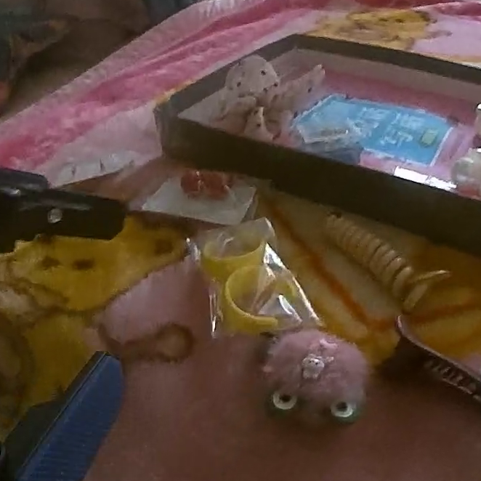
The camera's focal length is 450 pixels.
1. Tell me if the pink fuzzy hair clip at (316,376) would slide into a 10 centimeters opening without touching the sides. True or false?
True
2. What distance separates the pink fuzzy hair clip at (316,376) from the camera? Tell me briefly.
About 16 centimeters.
